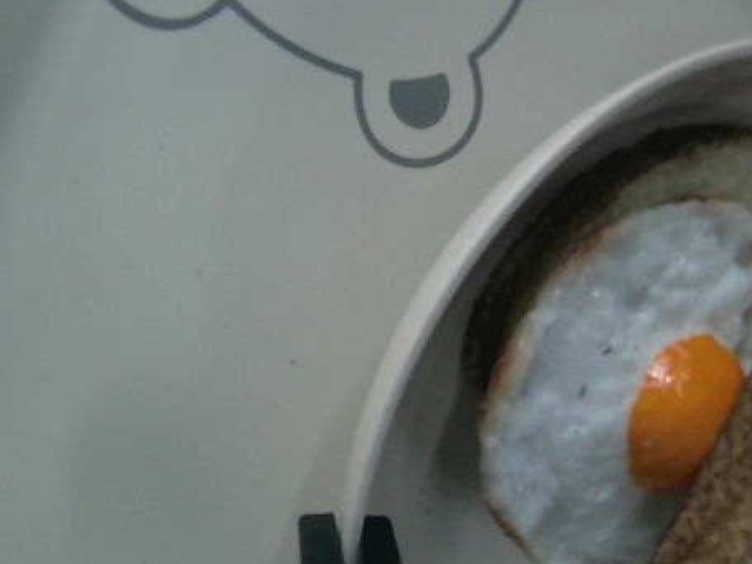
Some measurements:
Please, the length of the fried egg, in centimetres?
About 7.9 cm.
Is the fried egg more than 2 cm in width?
Yep.
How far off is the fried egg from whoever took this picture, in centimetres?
About 15.2 cm.
